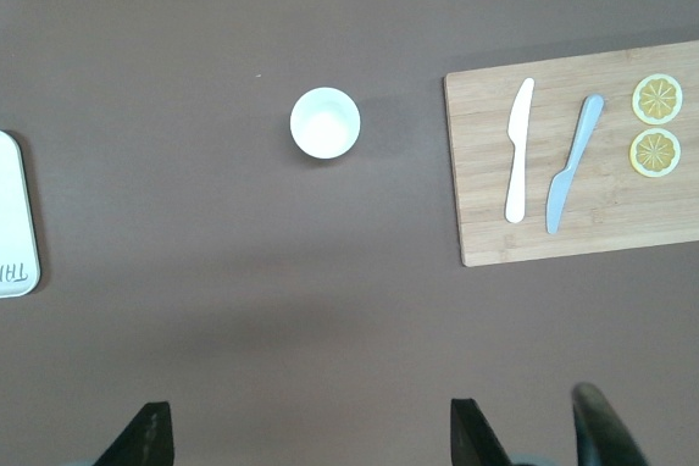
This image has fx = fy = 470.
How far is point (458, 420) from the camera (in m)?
0.136
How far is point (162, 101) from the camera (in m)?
0.600
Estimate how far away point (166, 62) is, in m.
0.595
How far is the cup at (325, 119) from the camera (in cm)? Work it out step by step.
Actual size ≈ 8.0 cm
Endpoints: (325, 87), (325, 157)
Size in pixels = 157 − 87 = 70 px
Depth = focal length × actual size ÷ size in pixels = 470 × 8.0 ÷ 70 = 53.7 cm
